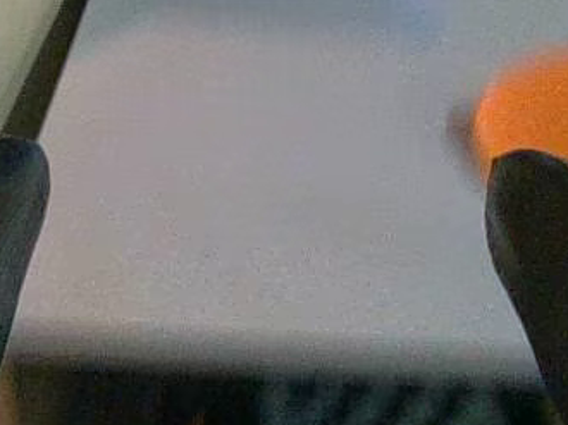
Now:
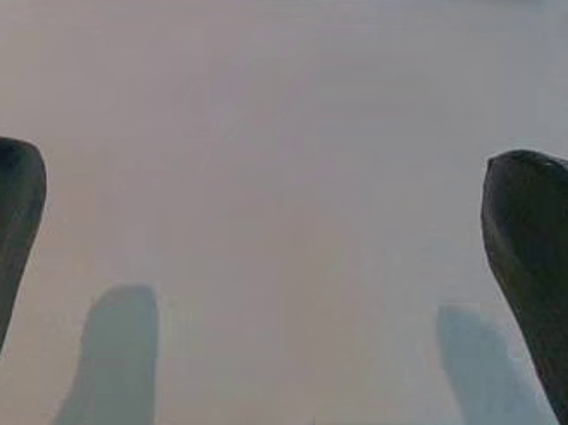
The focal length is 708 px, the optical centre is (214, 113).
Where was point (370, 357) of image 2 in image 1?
[297, 208]
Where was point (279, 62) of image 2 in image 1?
[271, 86]
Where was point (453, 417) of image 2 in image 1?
[330, 229]
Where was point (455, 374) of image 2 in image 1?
[336, 216]
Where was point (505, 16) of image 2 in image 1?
[420, 60]
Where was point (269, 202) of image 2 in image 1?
[257, 150]
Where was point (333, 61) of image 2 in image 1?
[303, 85]
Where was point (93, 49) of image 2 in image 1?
[165, 77]
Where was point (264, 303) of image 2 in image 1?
[250, 188]
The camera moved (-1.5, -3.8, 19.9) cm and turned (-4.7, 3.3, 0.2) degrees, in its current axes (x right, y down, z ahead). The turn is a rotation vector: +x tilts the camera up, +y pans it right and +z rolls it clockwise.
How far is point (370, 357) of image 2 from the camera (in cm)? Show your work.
Same point in image 1: (297, 208)
Lens distortion: small
Corrected for the turn = (297, 208) rotated by (4.7, -3.3, -0.2) degrees = (256, 149)
Parallax in y = 149 - 357 = -208 px
Pixels from centre = 149 - 113 = 36 px
Depth = (focal length * move down - pixels from centre * move ahead) / parallax = (708 * (-3.8) - 36 * 19.9) / (-208) = (-2690.4 - 716.4) / (-208) = -3406.8 / (-208) = 16.4 cm
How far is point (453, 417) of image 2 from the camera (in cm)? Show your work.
Same point in image 1: (330, 229)
Lens distortion: small
Corrected for the turn = (330, 229) rotated by (4.7, -3.3, -0.2) degrees = (288, 169)
Parallax in y = 169 - 417 = -248 px
Pixels from centre = 169 - 113 = 56 px
Depth = (focal length * move down - pixels from centre * move ahead) / parallax = (708 * (-3.8) - 56 * 19.9) / (-248) = (-2690.4 - 1114.4) / (-248) = -3804.8 / (-248) = 15.3 cm
